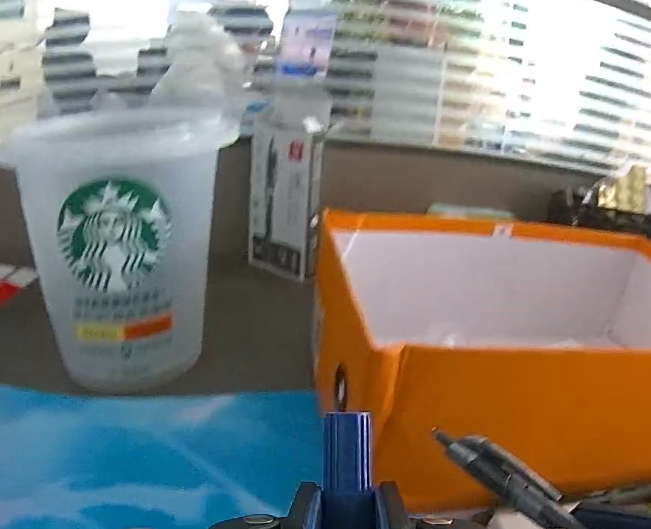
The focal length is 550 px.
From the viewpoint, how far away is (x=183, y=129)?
304mm

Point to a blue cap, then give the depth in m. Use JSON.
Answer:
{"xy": [346, 466], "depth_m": 0.118}

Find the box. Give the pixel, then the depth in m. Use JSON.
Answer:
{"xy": [558, 399], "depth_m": 0.238}

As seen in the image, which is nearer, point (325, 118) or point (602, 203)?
point (325, 118)

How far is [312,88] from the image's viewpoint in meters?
0.496

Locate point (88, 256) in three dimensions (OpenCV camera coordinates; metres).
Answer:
(-0.141, -0.009, 0.308)

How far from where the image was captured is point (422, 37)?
0.524 meters

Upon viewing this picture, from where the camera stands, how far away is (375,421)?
0.235 meters

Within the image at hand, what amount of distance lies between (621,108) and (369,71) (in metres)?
0.294

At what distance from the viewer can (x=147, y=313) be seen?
1.108 feet

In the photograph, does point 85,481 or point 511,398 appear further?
point 85,481

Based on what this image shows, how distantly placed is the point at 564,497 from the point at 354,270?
0.223 metres

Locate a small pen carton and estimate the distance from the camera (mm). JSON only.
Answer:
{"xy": [286, 200], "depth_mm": 517}

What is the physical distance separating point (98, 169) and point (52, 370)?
171 millimetres

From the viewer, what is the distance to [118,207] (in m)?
0.299

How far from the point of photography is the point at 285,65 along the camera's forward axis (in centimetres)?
52.7

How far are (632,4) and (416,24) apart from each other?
0.261 metres

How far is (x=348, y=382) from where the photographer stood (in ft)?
0.857

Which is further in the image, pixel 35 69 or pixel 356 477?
pixel 35 69

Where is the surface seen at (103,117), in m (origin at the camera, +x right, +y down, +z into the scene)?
(-0.170, -0.118, 0.391)
